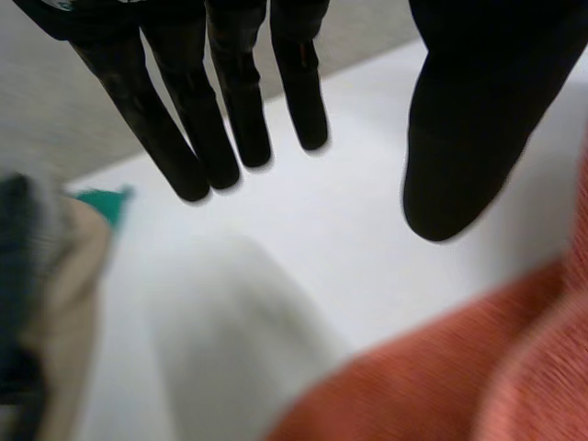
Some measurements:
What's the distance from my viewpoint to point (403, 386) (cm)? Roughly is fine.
18 cm
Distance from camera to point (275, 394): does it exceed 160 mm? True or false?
true
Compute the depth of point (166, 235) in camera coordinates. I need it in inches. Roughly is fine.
14 in
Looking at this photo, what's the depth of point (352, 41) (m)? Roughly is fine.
0.70 m
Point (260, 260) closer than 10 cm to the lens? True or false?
false
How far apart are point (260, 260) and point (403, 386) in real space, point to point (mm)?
151 mm
